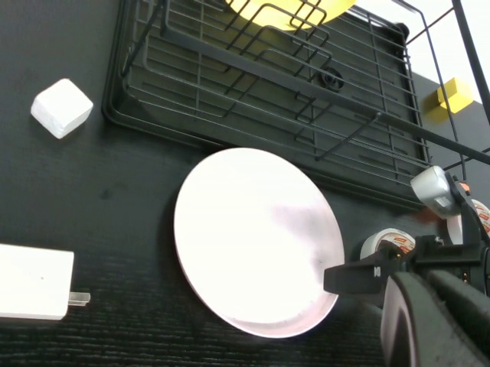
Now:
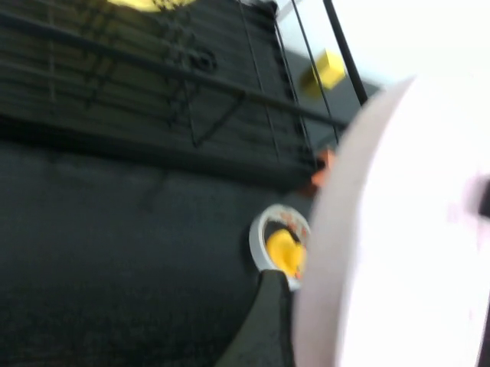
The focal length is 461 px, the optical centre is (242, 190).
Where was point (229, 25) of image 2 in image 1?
[358, 45]
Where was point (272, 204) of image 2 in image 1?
[386, 226]
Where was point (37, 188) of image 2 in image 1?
[178, 185]
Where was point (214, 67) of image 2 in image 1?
[340, 86]
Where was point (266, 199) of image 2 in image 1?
[377, 218]
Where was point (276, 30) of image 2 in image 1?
[404, 51]
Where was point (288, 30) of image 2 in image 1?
[417, 53]
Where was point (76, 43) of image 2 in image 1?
[231, 62]
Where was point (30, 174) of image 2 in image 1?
[173, 172]
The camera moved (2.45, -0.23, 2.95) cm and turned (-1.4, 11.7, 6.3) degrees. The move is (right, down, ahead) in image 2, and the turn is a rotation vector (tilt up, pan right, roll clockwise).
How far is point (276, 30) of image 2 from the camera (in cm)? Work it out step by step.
In image 1: (404, 51)
Lens distortion: small
With the camera's turn undone = (404, 51) rotated by (1.4, -11.7, -6.3) degrees = (289, 34)
Parallax in x = 289 - 276 = 13 px
Pixels from centre = 289 - 242 = 47 px
Depth = (focal length × move right - pixels from centre × move ahead) / parallax = (461 × 2.45 - 47 × 2.95) / 13 = (1129.45 - 138.65) / 13 = 990.8 / 13 = 76.2 cm
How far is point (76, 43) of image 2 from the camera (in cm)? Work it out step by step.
In image 1: (231, 62)
Lens distortion: small
With the camera's turn undone = (231, 62) rotated by (1.4, -11.7, -6.3) degrees = (119, 53)
Parallax in x = 119 - 76 = 43 px
Pixels from centre = 119 - 242 = -123 px
Depth = (focal length × move right - pixels from centre × move ahead) / parallax = (461 × 2.45 - (-123) × 2.95) / 43 = (1129.45 - (-362.85)) / 43 = 1492.3 / 43 = 34.7 cm
